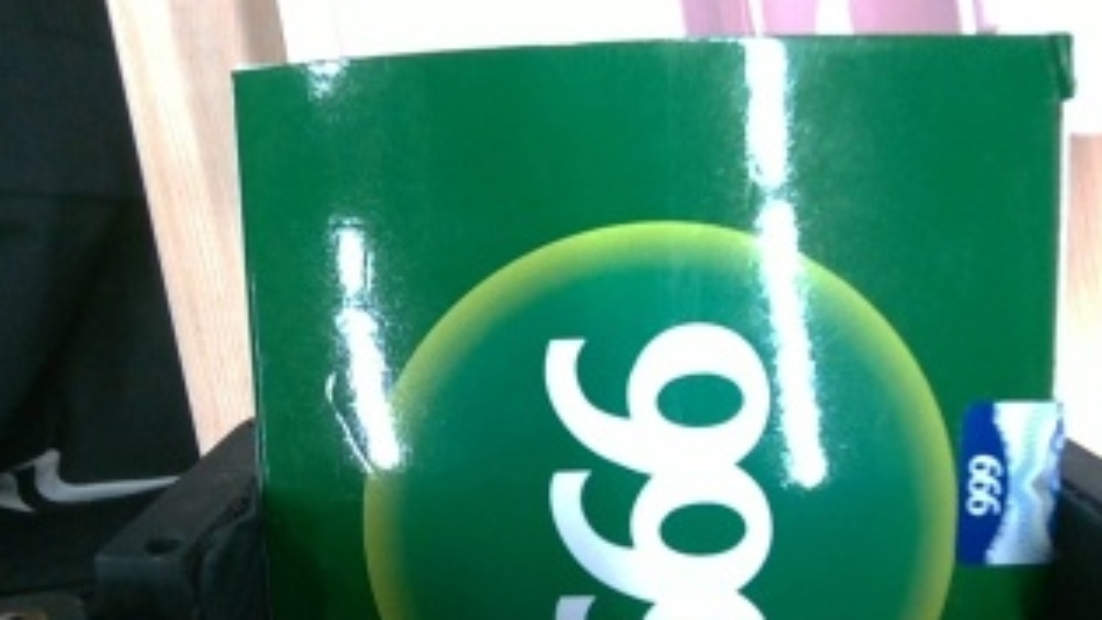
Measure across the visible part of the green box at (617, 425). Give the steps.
Physical size ≈ 7.5 cm
Endpoints: (260, 425), (1054, 425)
Size in the image = 1054 − 260 = 794 px
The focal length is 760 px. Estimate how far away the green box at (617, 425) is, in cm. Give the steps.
Depth = focal length × physical size ÷ size in the image = 760 × 7.5 ÷ 794 = 7.2 cm
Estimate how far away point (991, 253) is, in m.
0.07
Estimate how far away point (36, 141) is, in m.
0.28
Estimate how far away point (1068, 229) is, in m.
0.33
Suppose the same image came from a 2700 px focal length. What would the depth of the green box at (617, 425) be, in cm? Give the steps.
Depth = focal length × physical size ÷ size in the image = 2700 × 7.5 ÷ 794 = 25.5 cm
